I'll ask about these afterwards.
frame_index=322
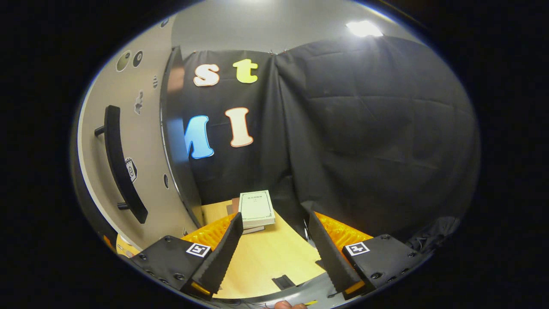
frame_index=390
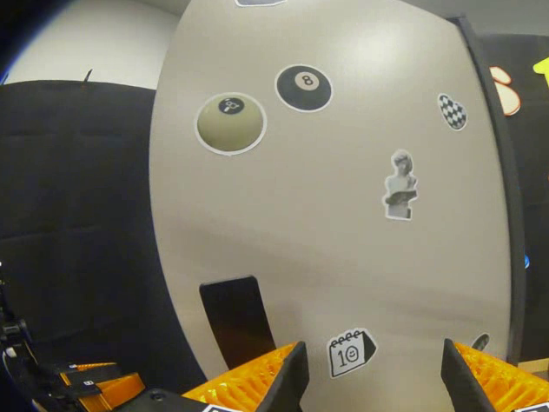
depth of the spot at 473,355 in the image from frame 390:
0.083 m
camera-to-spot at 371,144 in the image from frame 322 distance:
0.254 m
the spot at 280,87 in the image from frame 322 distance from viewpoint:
0.390 m
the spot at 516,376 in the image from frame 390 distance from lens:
0.056 m
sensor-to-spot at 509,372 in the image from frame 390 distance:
0.060 m
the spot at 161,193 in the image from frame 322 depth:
0.107 m
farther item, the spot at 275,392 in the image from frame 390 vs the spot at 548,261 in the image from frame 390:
the spot at 548,261 in the image from frame 390
